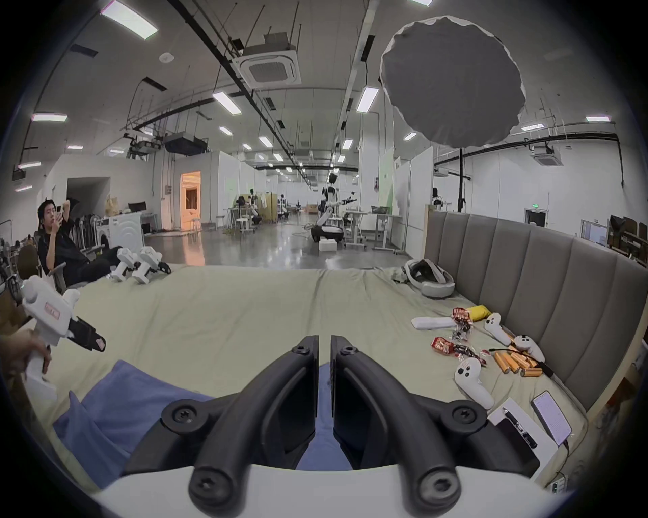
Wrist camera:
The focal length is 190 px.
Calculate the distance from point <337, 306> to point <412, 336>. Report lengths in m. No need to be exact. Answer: 0.27 m
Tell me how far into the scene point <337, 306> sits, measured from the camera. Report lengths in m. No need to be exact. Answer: 0.65 m
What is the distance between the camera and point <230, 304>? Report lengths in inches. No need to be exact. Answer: 24 in
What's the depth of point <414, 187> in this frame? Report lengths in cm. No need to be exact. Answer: 287 cm
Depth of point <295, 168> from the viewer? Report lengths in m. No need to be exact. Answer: 6.71 m
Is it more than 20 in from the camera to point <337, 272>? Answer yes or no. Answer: yes
